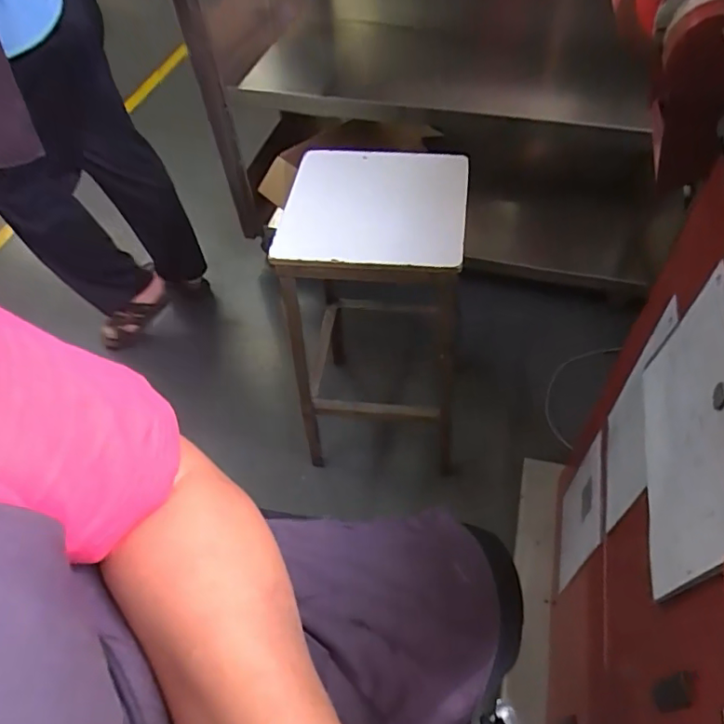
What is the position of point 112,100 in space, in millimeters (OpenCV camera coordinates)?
(-624, -653, 1424)

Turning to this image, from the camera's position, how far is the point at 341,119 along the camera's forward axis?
1.27 meters

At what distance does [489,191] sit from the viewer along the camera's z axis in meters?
1.47

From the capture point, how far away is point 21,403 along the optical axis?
24.4cm

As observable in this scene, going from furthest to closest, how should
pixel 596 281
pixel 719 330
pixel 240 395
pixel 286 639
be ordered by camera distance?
pixel 240 395 → pixel 596 281 → pixel 719 330 → pixel 286 639

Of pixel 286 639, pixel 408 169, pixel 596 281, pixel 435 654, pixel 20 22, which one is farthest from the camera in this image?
pixel 596 281

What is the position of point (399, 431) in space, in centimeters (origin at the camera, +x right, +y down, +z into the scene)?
(9.3, 17.0, 134.4)

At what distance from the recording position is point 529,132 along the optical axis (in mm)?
1180

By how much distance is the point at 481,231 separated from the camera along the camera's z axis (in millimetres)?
1687

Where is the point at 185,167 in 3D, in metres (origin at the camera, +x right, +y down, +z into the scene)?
(-0.493, -0.546, 1.582)

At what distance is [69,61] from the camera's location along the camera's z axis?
1241 mm

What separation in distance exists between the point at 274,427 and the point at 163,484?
1.23 meters

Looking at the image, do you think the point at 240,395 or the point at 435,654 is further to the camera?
the point at 240,395

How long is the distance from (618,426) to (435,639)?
19.95 inches

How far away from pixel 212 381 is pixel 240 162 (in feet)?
1.93

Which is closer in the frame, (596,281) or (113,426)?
(113,426)

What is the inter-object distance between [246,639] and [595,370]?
55.16 inches

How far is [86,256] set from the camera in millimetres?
1427

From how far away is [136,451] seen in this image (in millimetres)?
303

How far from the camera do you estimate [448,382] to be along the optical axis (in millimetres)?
1485

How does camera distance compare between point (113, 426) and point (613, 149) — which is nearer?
point (113, 426)

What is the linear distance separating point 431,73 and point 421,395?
0.79m

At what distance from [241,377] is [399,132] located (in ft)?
2.52
